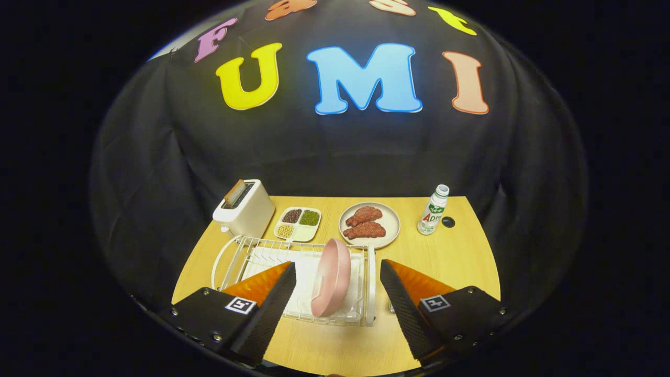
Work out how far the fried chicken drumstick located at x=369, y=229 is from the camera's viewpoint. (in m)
0.530
